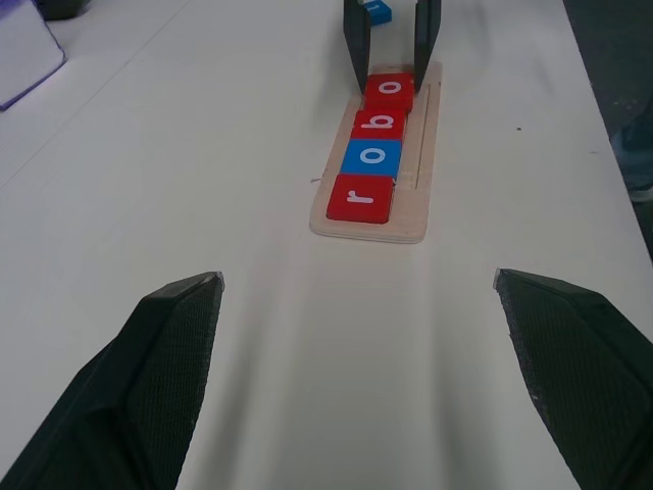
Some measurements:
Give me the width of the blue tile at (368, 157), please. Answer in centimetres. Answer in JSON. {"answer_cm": 3.0}
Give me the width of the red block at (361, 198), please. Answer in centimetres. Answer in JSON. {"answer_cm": 3.0}
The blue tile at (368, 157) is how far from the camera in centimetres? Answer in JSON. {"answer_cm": 22.0}
